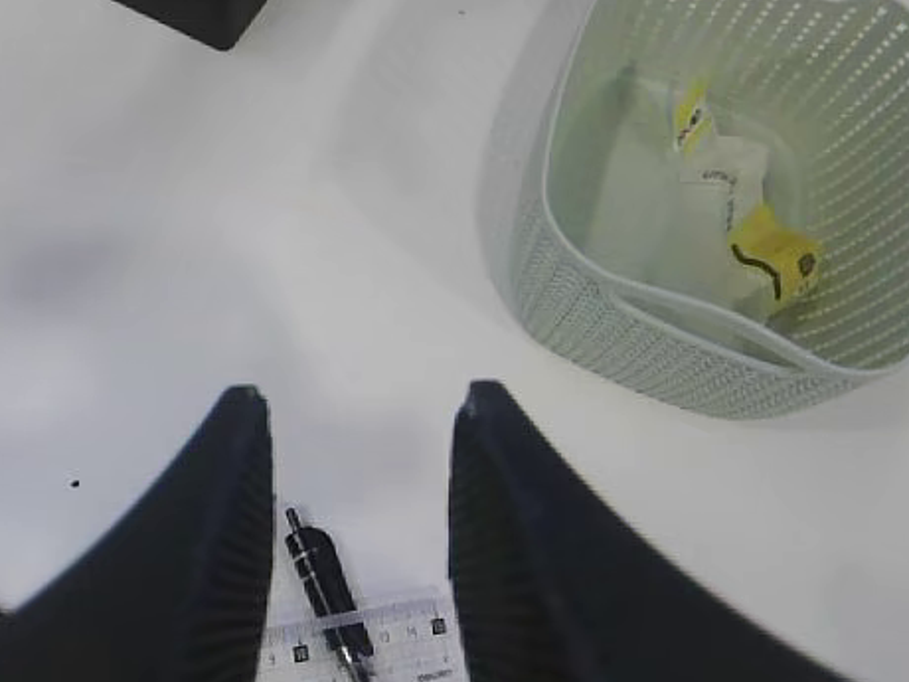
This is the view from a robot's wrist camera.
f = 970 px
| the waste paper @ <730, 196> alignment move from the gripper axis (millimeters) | 185 to the right, 116 down |
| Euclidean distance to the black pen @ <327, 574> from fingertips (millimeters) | 256 |
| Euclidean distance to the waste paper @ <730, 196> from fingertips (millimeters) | 391 |
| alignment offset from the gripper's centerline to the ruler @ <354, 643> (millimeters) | 1 to the right, 206 down |
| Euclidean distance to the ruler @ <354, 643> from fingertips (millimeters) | 253 |
